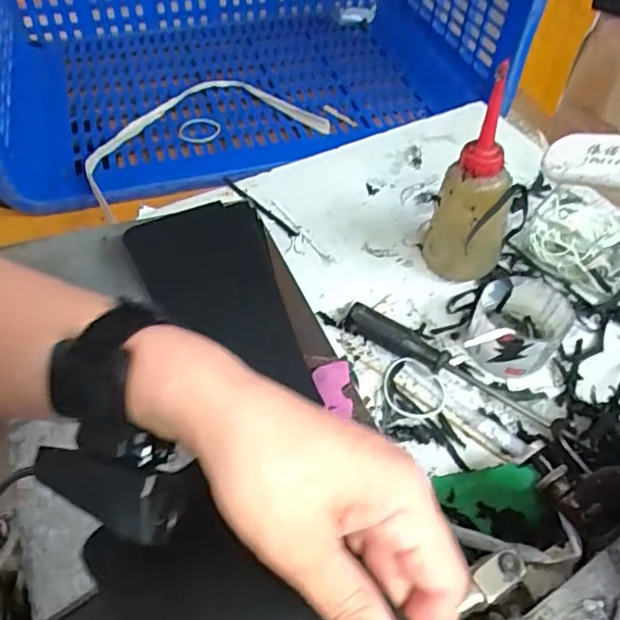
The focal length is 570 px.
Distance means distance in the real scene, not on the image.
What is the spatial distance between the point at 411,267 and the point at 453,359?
10.8cm

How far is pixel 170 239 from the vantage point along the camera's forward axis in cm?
49.9

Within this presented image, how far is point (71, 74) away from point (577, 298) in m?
0.689

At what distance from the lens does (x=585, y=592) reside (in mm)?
237

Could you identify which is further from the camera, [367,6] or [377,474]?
[367,6]

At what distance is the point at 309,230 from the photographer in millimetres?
551

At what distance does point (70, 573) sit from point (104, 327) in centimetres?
21.6

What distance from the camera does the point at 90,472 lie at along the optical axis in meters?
0.251

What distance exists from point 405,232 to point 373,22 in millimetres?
509

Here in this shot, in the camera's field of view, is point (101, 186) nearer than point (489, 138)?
No

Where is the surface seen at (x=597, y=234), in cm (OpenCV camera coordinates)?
(26.6, -7.0, 52.9)

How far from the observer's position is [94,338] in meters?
0.231

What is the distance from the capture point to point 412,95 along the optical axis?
795 mm

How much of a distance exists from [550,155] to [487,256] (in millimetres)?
212

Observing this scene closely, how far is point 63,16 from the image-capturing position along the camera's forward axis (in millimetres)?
792

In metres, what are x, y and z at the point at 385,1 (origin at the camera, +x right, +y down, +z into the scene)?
(0.120, -0.493, 0.904)

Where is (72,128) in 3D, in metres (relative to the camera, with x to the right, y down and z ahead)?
(-0.288, -0.220, 0.684)

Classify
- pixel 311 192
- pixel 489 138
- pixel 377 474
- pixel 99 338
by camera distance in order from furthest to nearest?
pixel 311 192
pixel 489 138
pixel 99 338
pixel 377 474

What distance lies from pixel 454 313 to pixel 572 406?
11.9 centimetres

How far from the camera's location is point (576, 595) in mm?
236

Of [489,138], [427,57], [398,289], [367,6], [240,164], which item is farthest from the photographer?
[367,6]

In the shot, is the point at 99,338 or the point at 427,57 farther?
the point at 427,57

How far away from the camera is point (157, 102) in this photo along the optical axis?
74.2 cm
